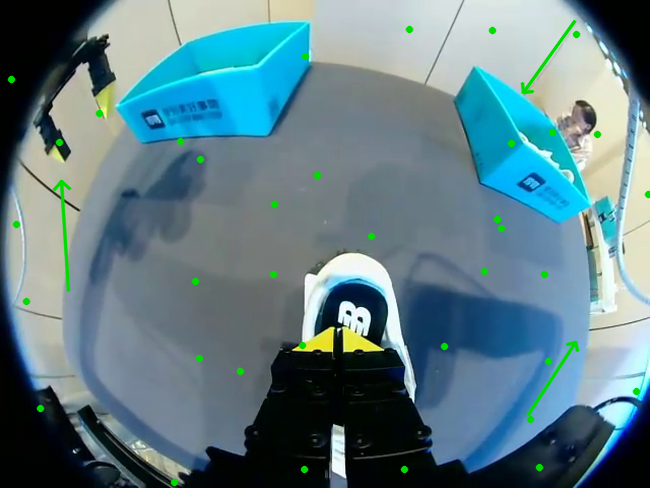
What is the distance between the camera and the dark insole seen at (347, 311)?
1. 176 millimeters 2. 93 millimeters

1

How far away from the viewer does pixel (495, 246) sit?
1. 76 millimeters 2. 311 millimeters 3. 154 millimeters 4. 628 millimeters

2

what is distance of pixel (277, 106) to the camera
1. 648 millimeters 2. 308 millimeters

2

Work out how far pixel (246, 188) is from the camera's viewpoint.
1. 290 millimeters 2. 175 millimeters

1

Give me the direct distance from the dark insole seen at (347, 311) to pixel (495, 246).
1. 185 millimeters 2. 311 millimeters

2

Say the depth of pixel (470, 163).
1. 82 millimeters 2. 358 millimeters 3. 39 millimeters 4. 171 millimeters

2

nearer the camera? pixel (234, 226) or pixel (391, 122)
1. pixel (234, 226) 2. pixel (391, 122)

1

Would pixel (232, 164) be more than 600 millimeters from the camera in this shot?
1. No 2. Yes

1

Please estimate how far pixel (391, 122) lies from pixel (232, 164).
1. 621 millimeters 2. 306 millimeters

2

